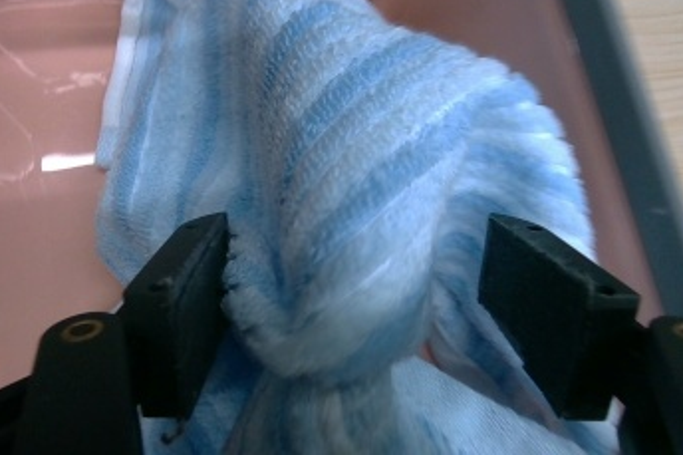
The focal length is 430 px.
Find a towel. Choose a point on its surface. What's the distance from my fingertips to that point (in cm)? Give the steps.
Where the fingertips would meet: at (356, 245), depth: about 11.4 cm
Towel: at (366, 177), depth: about 7.6 cm
Forward = object depth - fingertip depth = 7.6 - 11.4 = -3.8 cm
Right of the fingertips: about -0.1 cm
Down from the fingertips: about -1.4 cm
Total distance = sqrt(forward^2 + right^2 + down^2) = sqrt((-3.8)^2 + (-0.1)^2 + (-1.4)^2) = 4.1 cm
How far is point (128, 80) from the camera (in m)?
0.157
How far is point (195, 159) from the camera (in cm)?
9.7
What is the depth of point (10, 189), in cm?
14.6
